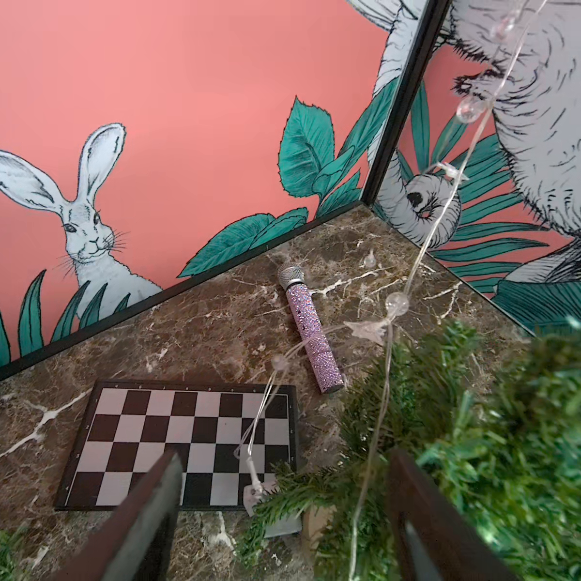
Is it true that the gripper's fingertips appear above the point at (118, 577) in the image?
Yes
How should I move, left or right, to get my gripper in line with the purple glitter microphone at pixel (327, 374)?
right
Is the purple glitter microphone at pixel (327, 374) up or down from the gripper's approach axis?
down
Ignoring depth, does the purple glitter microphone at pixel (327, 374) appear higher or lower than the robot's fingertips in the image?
Higher
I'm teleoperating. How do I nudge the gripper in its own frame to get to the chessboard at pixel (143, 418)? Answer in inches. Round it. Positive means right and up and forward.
(-7, -10, 10)
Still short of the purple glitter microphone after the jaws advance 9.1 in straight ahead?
Yes
